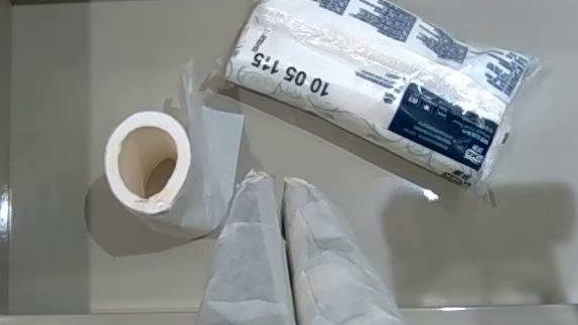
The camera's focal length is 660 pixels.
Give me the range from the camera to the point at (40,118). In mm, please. 497 millimetres
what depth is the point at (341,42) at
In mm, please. 477 millimetres
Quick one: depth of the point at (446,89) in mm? 475 millimetres
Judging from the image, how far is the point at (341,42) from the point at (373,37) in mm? 22 millimetres
